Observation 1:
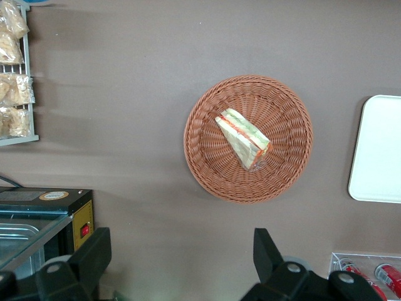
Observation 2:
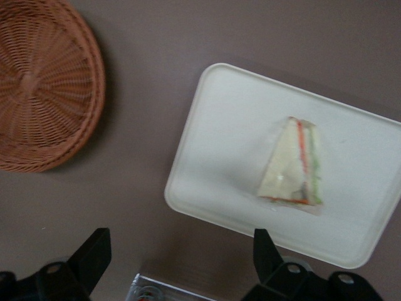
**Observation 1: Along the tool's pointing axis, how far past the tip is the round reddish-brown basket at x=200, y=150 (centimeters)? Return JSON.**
{"estimate_cm": 43}

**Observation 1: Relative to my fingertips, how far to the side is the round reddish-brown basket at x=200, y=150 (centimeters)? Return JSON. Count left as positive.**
{"left_cm": -1}

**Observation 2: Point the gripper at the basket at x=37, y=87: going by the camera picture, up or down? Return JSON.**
{"estimate": "up"}

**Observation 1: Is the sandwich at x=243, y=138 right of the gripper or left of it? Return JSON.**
{"estimate": "right"}

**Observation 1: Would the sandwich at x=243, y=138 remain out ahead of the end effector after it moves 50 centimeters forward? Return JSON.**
{"estimate": false}

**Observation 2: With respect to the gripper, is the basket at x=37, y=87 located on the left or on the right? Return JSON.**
{"estimate": "left"}

